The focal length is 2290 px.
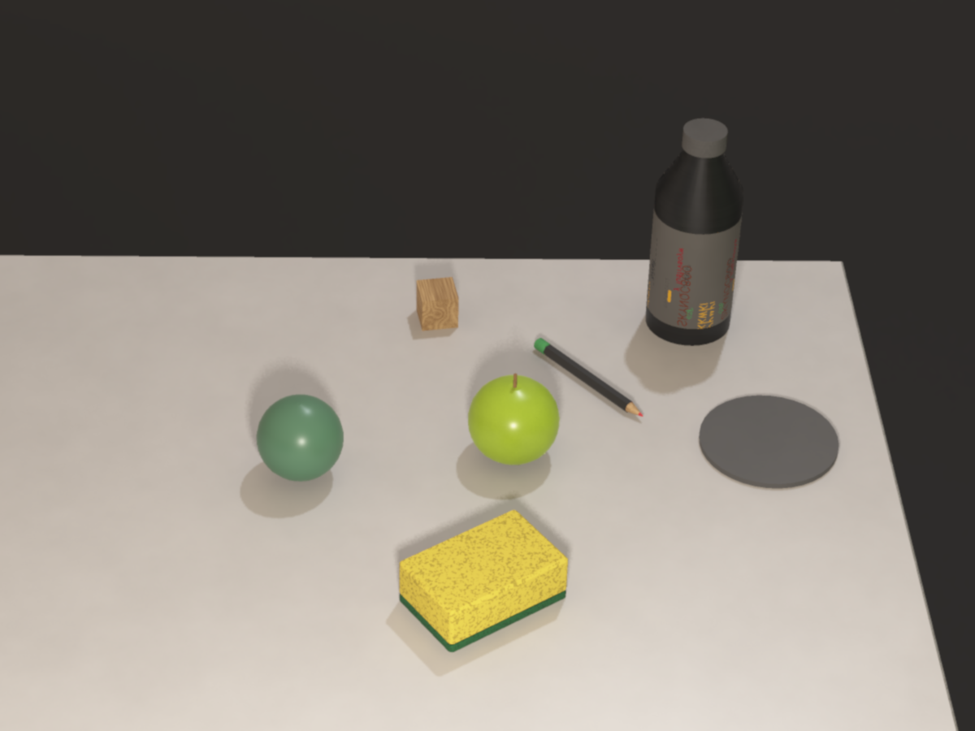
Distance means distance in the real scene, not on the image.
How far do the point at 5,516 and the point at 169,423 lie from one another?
13.5cm

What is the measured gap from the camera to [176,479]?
150.1 centimetres

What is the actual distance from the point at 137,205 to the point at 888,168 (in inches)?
40.21

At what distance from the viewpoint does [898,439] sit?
2684mm

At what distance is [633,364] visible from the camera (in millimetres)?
1610

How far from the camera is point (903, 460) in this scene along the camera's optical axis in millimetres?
2653

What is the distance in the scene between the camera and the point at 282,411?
4.833ft

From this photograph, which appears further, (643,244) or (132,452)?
(643,244)

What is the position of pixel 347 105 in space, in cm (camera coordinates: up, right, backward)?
(36.9, -19.8, -324.7)

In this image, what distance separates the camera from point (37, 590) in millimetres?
1416

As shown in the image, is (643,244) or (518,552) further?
(643,244)

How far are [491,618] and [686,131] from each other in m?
0.378

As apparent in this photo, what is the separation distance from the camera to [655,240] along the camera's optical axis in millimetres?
1598

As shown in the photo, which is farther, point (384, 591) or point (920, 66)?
point (920, 66)

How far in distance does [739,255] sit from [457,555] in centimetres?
163.3

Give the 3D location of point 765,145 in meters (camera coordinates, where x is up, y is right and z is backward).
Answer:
(0.305, 0.387, -3.187)

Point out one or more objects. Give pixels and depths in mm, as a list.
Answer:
- coaster (769, 442): 1539 mm
- sponge (483, 580): 1383 mm

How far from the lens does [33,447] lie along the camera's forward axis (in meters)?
1.523
